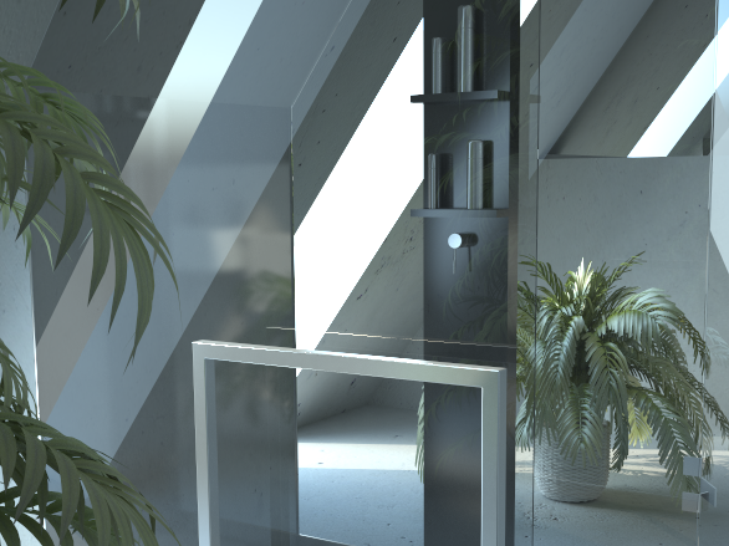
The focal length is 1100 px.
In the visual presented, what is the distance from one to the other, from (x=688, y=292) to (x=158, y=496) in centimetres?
135

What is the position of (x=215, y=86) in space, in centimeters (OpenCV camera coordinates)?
(-29, -36, 214)

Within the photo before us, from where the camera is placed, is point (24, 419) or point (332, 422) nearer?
point (24, 419)

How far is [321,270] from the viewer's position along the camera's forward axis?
6.70 feet

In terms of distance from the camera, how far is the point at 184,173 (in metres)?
2.20

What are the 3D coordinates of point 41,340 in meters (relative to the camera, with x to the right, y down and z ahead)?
(-0.73, 0.15, 2.47)

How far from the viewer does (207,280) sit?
219cm

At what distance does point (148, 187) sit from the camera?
88.7 inches

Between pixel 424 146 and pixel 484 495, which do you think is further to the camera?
pixel 424 146

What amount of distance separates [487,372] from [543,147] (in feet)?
4.13

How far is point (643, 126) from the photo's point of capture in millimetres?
2721

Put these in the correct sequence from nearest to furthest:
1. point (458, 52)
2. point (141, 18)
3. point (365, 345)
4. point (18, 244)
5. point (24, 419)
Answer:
point (24, 419) < point (458, 52) < point (365, 345) < point (141, 18) < point (18, 244)

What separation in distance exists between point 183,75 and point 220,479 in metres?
0.81

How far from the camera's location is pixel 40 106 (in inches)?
52.2

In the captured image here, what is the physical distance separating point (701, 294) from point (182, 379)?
127cm

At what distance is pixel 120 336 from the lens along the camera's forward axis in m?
2.33

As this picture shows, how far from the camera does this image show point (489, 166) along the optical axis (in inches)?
72.6

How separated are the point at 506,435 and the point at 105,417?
3.15 feet

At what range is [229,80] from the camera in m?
2.12

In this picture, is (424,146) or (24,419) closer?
(24,419)

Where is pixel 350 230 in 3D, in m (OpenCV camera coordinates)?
(-0.03, -0.08, 2.00)

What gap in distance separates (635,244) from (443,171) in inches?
40.2

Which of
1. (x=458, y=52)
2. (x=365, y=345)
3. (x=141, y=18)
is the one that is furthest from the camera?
(x=141, y=18)
